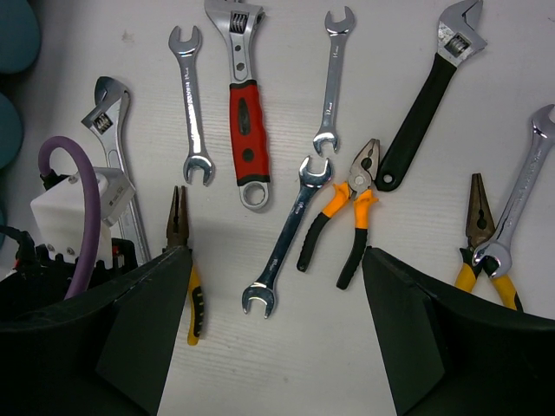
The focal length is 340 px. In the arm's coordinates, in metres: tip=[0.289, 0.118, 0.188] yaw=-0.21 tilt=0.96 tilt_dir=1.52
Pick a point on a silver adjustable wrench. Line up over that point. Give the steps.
Silver adjustable wrench: pixel (105, 120)
Going straight down, the gripper lands at: (323, 243)
Gap right in the picture: about -0.243 m
Gap up in the picture: about 0.141 m
Picture right, in the arm's axes = (cos(yaw), sin(yaw)) = (cos(-0.21), sin(-0.21)) = (0.978, -0.208)
Picture up, in the arm's axes = (-sin(yaw), cos(yaw)) = (0.208, 0.978)
Move = gap right * picture right + gap up * picture up = -0.243 * (0.978, -0.208) + 0.141 * (0.208, 0.978) = (-0.208, 0.188) m
Target = tip + move = (0.289, 0.118) + (-0.208, 0.188) = (0.081, 0.306) m
Length of the move = sqrt((-0.208)^2 + 0.188^2) = 0.280 m
Lined up to begin with (within 0.02 m)? 0.280 >= 0.02, so no
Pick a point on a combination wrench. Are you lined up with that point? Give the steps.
Combination wrench: pixel (340, 30)
Going straight down, the gripper lands at: (323, 243)
Gap right in the picture: about 0.023 m
Gap up in the picture: about 0.209 m
Picture right, in the arm's axes = (cos(yaw), sin(yaw)) = (cos(-0.21), sin(-0.21)) = (0.978, -0.208)
Picture up, in the arm's axes = (-sin(yaw), cos(yaw)) = (0.208, 0.978)
Move = gap right * picture right + gap up * picture up = 0.023 * (0.978, -0.208) + 0.209 * (0.208, 0.978) = (0.066, 0.200) m
Target = tip + move = (0.289, 0.118) + (0.066, 0.200) = (0.355, 0.318) m
Length of the move = sqrt(0.066^2 + 0.200^2) = 0.211 m
Lined up (within 0.02 m)? 0.211 >= 0.02, so no
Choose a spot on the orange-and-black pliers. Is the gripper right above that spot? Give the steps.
Orange-and-black pliers: pixel (362, 172)
Going straight down, the gripper lands at: (323, 243)
Gap right in the picture: about 0.039 m
Gap up in the picture: about 0.065 m
Picture right, in the arm's axes = (cos(yaw), sin(yaw)) = (cos(-0.21), sin(-0.21)) = (0.978, -0.208)
Picture up, in the arm's axes = (-sin(yaw), cos(yaw)) = (0.208, 0.978)
Move = gap right * picture right + gap up * picture up = 0.039 * (0.978, -0.208) + 0.065 * (0.208, 0.978) = (0.052, 0.055) m
Target = tip + move = (0.289, 0.118) + (0.052, 0.055) = (0.341, 0.173) m
Length of the move = sqrt(0.052^2 + 0.055^2) = 0.076 m
Lined up (within 0.02 m)? 0.076 >= 0.02, so no
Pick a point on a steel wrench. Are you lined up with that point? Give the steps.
Steel wrench: pixel (261, 290)
Going straight down, the gripper lands at: (323, 243)
Gap right in the picture: about -0.061 m
Gap up in the picture: about -0.046 m
Picture right, in the arm's axes = (cos(yaw), sin(yaw)) = (cos(-0.21), sin(-0.21)) = (0.978, -0.208)
Picture up, in the arm's axes = (-sin(yaw), cos(yaw)) = (0.208, 0.978)
Move = gap right * picture right + gap up * picture up = -0.061 * (0.978, -0.208) + (-0.046) * (0.208, 0.978) = (-0.069, -0.032) m
Target = tip + move = (0.289, 0.118) + (-0.069, -0.032) = (0.220, 0.086) m
Length of the move = sqrt((-0.069)^2 + (-0.032)^2) = 0.076 m
Lined up (within 0.02 m)? 0.076 >= 0.02, so no
